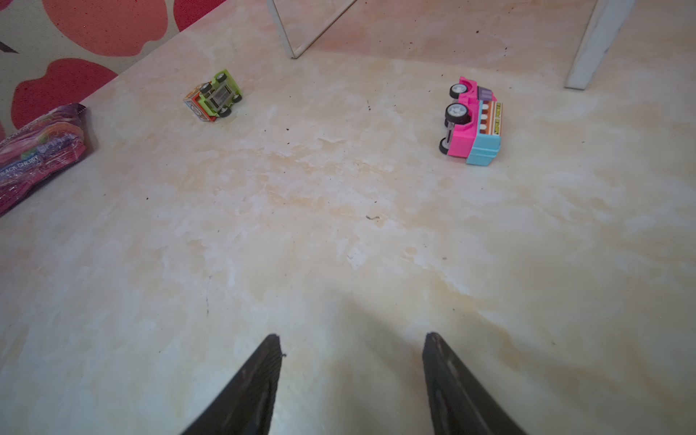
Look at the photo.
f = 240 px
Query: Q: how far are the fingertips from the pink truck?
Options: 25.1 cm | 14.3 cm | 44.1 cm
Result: 14.3 cm
